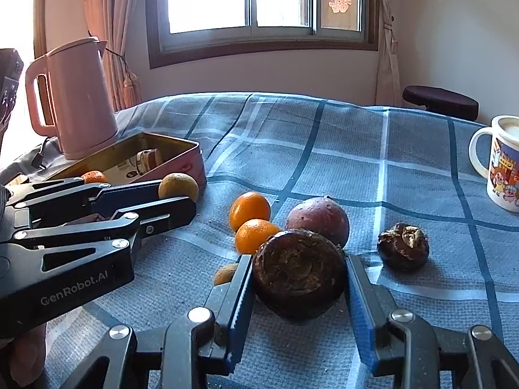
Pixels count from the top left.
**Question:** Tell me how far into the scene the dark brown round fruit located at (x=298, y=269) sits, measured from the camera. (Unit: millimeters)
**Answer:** Maybe 104 millimeters.

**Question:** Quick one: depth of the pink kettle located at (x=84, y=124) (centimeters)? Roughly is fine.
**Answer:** Depth: 40 centimeters.

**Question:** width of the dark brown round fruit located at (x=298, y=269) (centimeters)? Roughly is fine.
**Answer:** 4 centimeters wide.

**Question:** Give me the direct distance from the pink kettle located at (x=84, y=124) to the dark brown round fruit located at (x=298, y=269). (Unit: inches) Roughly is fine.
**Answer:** The distance is about 21 inches.

